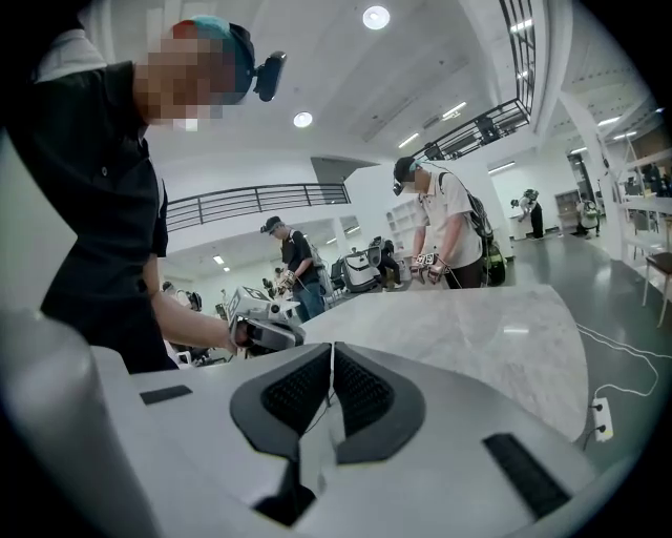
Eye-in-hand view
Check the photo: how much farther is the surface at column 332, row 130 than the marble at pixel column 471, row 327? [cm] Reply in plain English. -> Approximately 465cm.
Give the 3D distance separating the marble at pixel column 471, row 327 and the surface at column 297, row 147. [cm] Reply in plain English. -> It's about 657cm.
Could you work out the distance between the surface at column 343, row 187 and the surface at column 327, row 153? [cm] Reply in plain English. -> Roughly 159cm in a straight line.
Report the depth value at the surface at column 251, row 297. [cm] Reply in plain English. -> Roughly 27cm from the viewpoint.
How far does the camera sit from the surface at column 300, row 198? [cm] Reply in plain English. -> It's 470cm away.
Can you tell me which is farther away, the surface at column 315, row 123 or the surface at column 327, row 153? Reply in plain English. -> The surface at column 327, row 153 sits farther back.
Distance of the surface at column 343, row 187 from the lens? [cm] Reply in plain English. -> That's 551cm.
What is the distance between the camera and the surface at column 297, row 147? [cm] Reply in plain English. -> Around 480cm.
